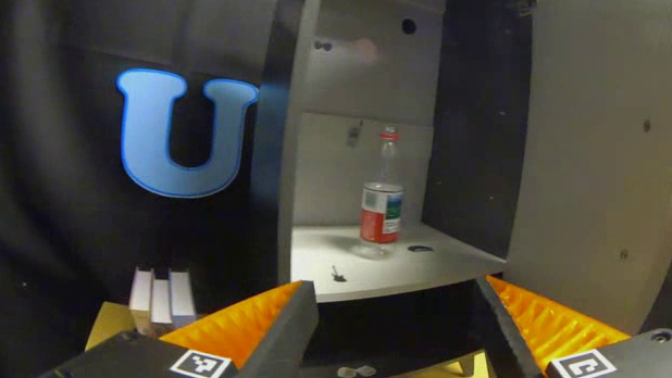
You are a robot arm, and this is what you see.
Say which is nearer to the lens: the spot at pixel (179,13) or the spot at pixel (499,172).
spot at pixel (499,172)
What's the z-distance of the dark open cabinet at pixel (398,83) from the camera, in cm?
66.5
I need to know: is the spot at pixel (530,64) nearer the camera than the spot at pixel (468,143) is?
yes
